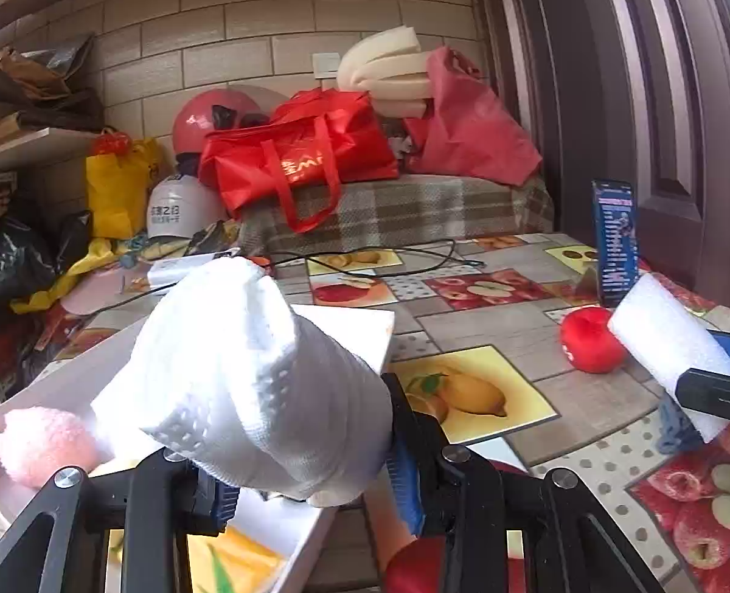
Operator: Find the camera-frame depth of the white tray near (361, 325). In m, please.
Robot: 0.34 m
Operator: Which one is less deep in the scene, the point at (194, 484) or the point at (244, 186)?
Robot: the point at (194, 484)
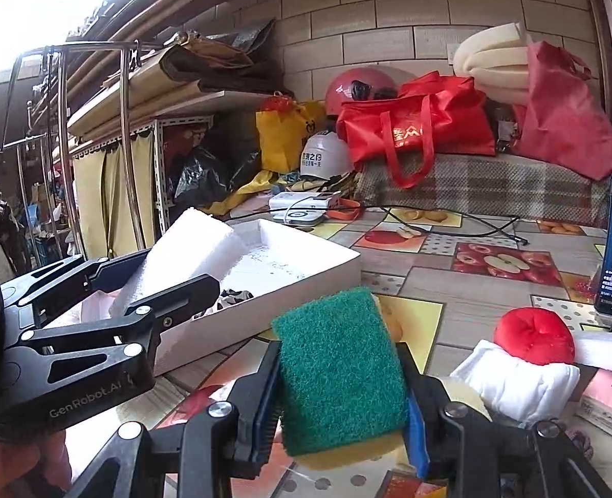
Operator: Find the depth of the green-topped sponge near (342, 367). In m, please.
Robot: 0.10 m
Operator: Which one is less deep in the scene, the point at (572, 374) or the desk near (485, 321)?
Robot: the point at (572, 374)
